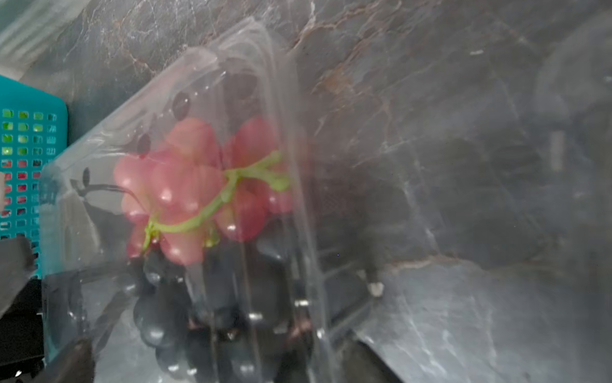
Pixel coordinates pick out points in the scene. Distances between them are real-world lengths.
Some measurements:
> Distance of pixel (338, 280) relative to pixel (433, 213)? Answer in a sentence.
The vector from pixel (433, 213) to pixel (338, 280) has a length of 1.8 inches.
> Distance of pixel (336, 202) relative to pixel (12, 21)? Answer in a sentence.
The vector from pixel (12, 21) to pixel (336, 202) has a length of 16.2 inches.
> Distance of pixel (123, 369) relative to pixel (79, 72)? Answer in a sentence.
The vector from pixel (79, 72) to pixel (123, 369) has a length of 9.9 inches.
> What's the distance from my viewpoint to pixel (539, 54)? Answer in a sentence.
From the lens, pixel (539, 54) is about 4.5 inches away.
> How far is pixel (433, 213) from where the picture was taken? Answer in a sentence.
The range from the camera to pixel (433, 213) is 5.2 inches.
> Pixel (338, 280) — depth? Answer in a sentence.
The image puts pixel (338, 280) at a depth of 6.1 inches.
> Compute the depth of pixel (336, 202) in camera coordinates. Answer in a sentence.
The scene depth at pixel (336, 202) is 6.0 inches.
